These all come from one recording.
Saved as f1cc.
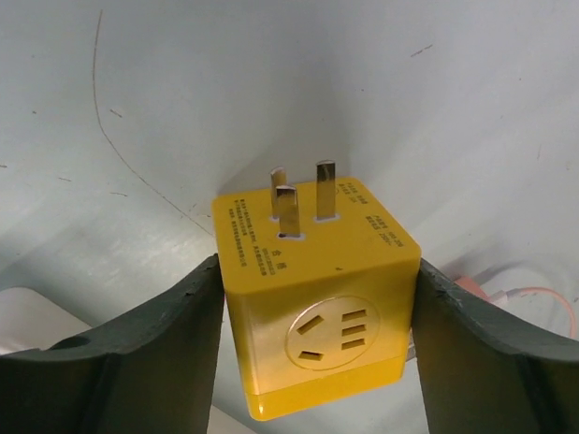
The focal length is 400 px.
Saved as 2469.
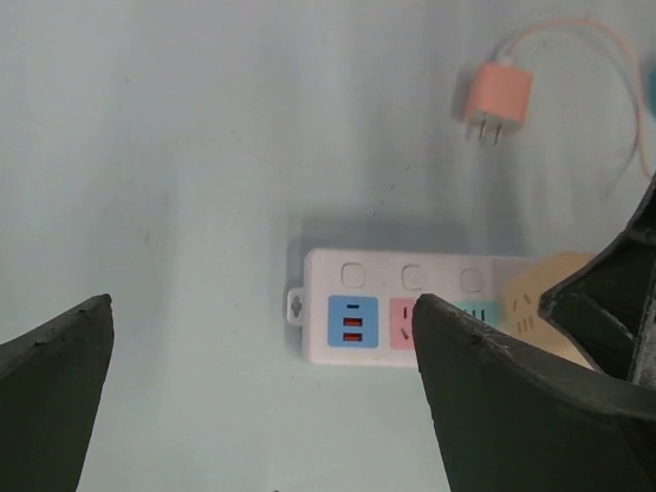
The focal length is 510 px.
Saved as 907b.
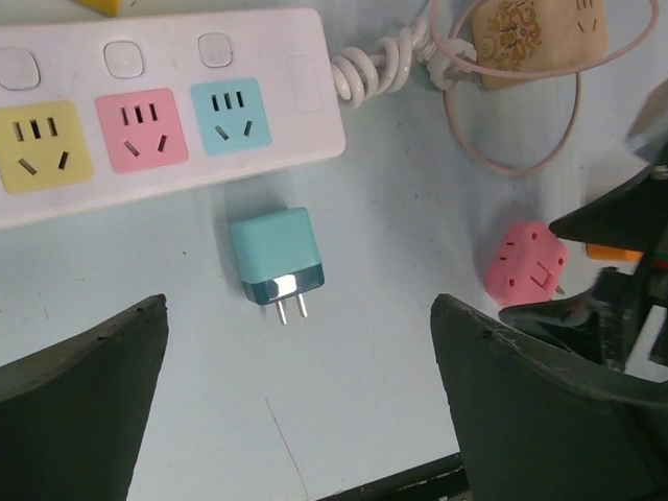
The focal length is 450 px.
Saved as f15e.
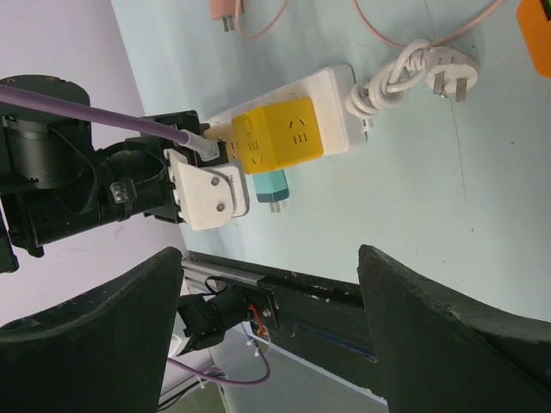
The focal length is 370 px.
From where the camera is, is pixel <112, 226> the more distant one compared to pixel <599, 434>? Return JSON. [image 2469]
{"answer": true}
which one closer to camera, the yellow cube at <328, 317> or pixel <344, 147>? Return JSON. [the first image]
{"answer": "yellow cube at <328, 317>"}
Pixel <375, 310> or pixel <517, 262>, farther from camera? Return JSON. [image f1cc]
{"answer": "pixel <517, 262>"}
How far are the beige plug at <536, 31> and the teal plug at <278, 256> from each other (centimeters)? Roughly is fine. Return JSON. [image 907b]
{"answer_cm": 21}
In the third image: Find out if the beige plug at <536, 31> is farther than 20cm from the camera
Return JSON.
{"answer": true}
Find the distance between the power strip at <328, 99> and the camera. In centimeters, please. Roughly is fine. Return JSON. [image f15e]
{"answer_cm": 34}
